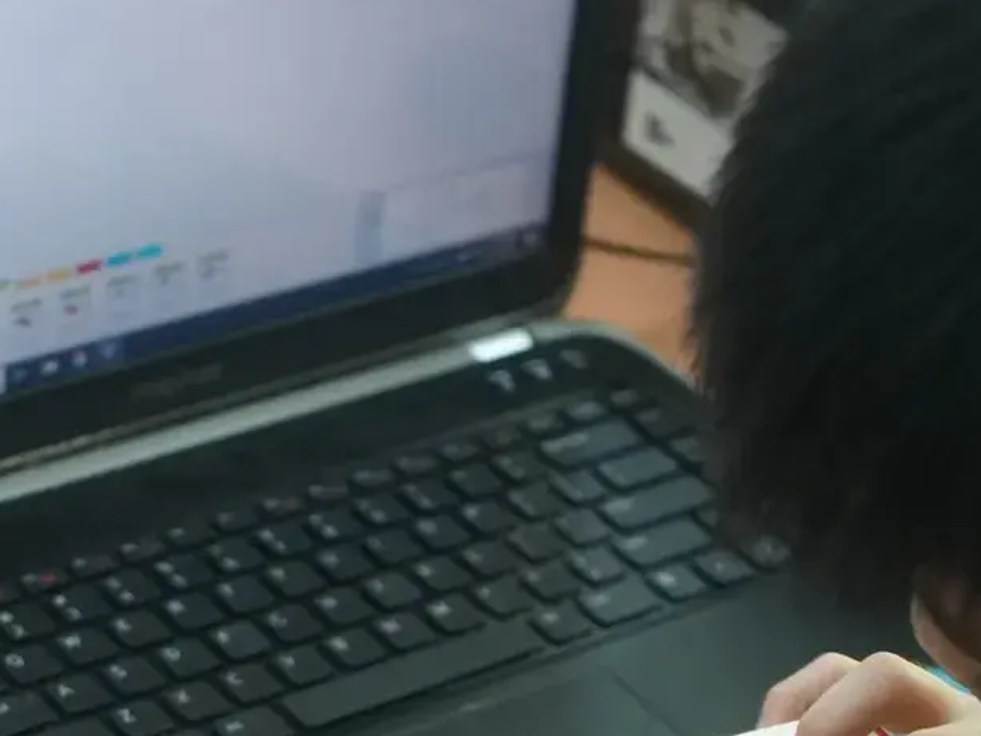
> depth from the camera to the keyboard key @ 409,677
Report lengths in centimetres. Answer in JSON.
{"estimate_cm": 105.6}
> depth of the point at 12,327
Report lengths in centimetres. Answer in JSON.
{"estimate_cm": 108.1}
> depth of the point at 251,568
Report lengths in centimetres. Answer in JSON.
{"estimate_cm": 108.6}
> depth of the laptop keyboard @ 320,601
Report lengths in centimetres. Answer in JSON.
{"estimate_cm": 107.7}
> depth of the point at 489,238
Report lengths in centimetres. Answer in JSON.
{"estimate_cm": 120.0}
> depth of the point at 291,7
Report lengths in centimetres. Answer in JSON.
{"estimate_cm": 108.8}
